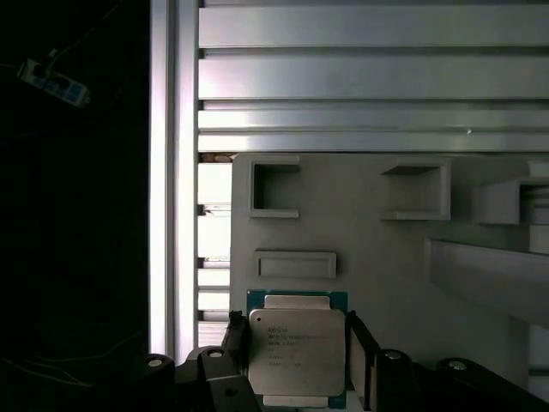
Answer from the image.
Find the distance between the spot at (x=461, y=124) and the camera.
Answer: Close to 25.2 cm.
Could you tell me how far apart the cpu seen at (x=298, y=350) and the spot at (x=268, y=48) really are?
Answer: They're about 21.7 cm apart.
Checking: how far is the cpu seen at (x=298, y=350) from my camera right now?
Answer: About 14.3 cm.
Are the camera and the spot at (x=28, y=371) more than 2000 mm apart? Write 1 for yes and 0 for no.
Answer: 0
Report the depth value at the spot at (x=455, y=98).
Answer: 25.2 cm, roughly.
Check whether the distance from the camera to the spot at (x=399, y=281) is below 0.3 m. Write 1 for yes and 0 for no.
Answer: 1
